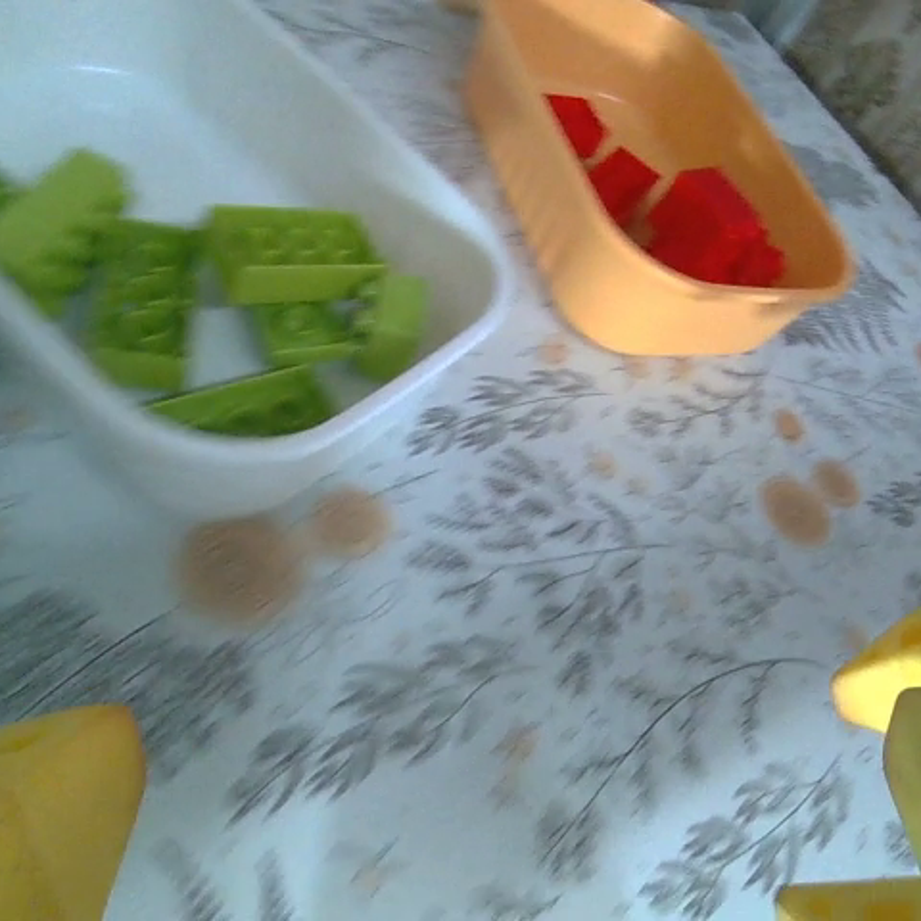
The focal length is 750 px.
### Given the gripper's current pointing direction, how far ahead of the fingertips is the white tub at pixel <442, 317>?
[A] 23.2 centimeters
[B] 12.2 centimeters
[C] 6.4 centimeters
[A]

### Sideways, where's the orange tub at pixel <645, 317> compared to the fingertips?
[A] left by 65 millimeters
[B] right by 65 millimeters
[B]

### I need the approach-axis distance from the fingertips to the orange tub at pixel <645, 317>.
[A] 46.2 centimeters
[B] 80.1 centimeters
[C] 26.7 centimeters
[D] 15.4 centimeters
[C]

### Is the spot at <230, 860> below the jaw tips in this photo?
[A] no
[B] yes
[B]

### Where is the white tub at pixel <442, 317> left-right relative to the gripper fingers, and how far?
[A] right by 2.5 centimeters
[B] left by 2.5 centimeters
[B]

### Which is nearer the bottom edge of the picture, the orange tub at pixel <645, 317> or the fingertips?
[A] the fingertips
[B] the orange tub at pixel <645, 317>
[A]

